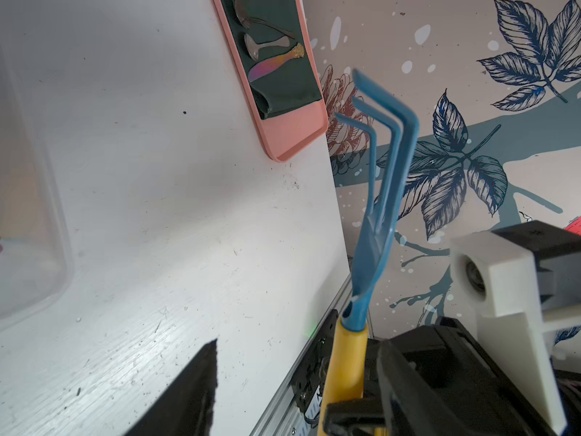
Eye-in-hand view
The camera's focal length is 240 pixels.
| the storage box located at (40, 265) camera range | 7.3 in. |
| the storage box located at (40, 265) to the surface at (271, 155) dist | 11.8 in. |
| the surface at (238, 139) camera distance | 14.2 in. |
